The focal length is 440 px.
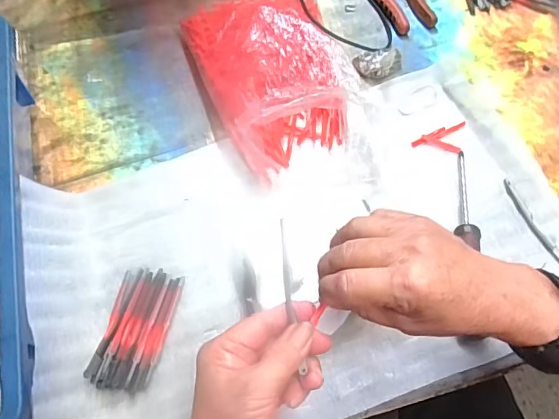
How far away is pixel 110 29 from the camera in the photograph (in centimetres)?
58.3

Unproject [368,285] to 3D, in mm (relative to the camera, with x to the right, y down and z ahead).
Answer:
(51, 43, 247)

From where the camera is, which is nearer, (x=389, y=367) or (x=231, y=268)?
(x=389, y=367)

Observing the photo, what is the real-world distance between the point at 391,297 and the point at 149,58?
0.46 meters

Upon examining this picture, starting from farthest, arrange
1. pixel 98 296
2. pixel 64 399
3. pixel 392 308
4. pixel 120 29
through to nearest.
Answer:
1. pixel 120 29
2. pixel 98 296
3. pixel 64 399
4. pixel 392 308

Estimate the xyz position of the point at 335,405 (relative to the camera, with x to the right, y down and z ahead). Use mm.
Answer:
(46, 162, 353)

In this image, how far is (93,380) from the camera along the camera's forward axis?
1.199 ft

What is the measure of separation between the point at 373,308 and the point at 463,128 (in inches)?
12.77

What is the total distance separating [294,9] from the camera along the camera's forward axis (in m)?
0.52

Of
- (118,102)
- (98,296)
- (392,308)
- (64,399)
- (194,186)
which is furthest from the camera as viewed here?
(118,102)

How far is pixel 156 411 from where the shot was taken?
14.41 inches

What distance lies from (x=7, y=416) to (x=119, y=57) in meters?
0.42

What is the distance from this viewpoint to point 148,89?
1.769 ft

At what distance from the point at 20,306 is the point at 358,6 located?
530 millimetres

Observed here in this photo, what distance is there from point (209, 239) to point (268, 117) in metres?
0.13

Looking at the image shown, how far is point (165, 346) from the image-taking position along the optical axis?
388mm

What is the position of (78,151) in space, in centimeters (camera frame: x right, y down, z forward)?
(-22.4, -6.4, 49.7)

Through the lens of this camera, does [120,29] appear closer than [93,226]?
No

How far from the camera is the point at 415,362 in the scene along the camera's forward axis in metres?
0.37

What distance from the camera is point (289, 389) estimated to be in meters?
0.28

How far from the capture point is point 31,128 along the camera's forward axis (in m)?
0.51

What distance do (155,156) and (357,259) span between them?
30.4 cm

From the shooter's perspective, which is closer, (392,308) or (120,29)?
(392,308)
